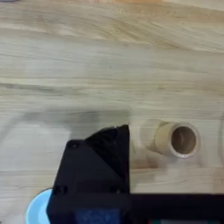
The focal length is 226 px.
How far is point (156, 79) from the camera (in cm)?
42.4
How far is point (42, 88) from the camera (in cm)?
37.7
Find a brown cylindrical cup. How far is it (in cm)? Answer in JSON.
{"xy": [177, 139], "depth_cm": 39.9}
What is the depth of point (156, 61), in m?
0.429
